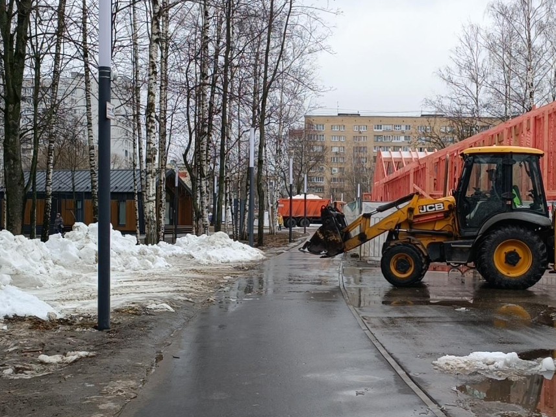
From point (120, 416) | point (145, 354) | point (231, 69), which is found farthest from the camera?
point (231, 69)

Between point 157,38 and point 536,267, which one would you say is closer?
point 536,267

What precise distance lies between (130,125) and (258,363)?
2989 centimetres

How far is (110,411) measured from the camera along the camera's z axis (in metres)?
5.60

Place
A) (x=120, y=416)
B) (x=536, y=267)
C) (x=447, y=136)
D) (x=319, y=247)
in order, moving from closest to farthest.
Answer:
(x=120, y=416), (x=536, y=267), (x=319, y=247), (x=447, y=136)

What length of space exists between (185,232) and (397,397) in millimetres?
43587

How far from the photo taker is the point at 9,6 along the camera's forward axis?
16650 millimetres

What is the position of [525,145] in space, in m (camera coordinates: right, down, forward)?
(7.00, -1.79, 18.39)

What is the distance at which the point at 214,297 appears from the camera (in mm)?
13112

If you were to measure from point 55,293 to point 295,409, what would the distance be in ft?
24.6

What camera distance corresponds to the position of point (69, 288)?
40.9 ft

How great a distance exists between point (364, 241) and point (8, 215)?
373 inches

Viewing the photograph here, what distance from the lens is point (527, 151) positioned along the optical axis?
14.2m

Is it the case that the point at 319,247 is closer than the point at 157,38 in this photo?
Yes

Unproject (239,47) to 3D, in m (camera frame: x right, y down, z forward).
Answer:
(-1.81, -7.53, 30.14)

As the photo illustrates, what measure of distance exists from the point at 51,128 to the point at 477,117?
27.3 metres

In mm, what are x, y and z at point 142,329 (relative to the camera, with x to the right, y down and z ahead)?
(-1933, 1728, 9167)

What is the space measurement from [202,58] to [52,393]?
2004cm

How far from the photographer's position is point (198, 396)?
6.10 m

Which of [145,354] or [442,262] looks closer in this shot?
[145,354]

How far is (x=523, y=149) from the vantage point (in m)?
14.2

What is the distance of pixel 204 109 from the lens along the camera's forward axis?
1084 inches

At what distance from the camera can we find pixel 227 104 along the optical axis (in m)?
32.5
